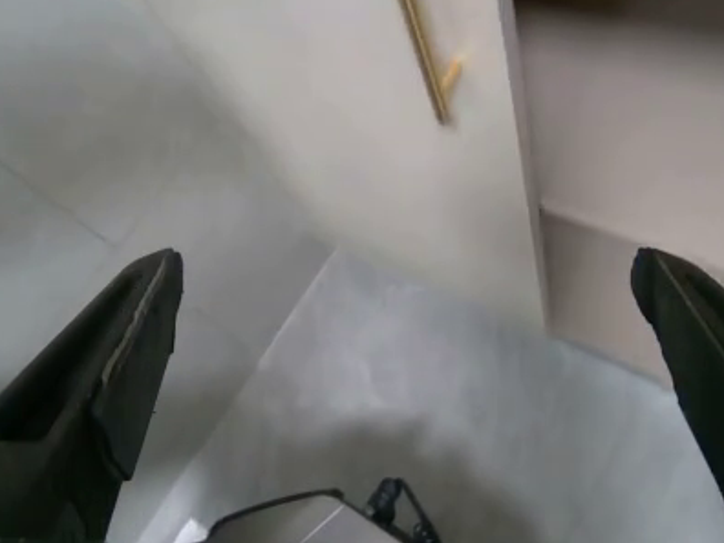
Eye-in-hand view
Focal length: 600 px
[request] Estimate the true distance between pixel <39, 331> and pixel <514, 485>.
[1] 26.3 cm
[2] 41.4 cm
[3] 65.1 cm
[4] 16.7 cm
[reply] 3
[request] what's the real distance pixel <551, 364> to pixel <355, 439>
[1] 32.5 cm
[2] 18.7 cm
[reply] 1
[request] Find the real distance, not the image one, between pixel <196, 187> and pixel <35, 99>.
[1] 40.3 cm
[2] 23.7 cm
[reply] 2
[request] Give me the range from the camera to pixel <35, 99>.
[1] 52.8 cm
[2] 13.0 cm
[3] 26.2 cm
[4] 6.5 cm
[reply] 1
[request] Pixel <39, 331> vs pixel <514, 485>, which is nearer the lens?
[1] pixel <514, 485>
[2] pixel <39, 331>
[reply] 2
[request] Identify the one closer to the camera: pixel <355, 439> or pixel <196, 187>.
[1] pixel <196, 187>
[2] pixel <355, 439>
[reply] 1
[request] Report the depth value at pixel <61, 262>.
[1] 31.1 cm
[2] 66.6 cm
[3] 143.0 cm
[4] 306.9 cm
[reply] 2
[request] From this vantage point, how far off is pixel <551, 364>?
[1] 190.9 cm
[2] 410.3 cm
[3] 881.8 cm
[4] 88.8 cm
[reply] 4
